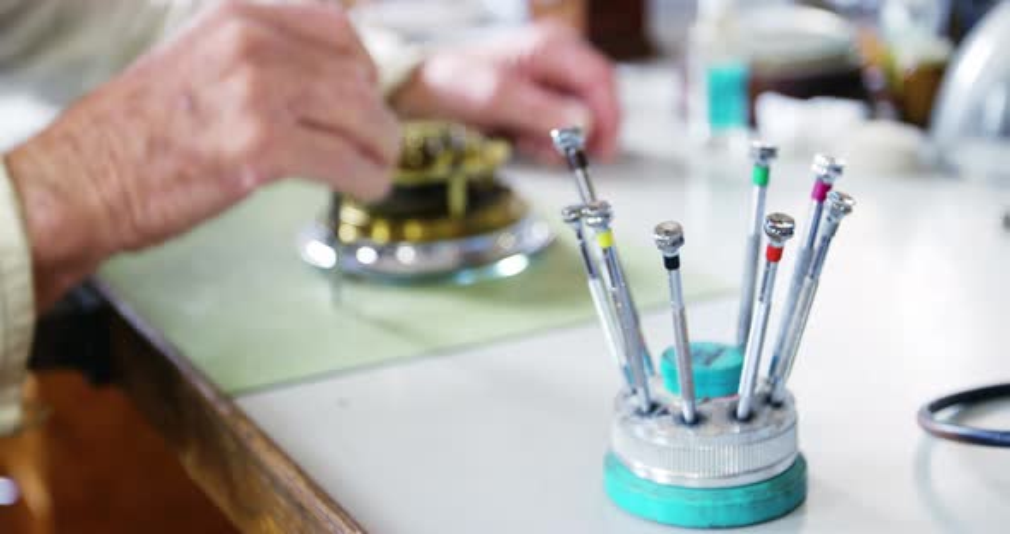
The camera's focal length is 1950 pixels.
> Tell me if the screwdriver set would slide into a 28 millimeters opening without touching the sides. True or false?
False
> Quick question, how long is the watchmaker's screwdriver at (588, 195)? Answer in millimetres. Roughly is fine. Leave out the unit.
94
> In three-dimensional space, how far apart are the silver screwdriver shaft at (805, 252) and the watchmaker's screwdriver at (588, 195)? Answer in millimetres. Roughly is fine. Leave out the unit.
84
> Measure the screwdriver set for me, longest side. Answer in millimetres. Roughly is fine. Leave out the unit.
136
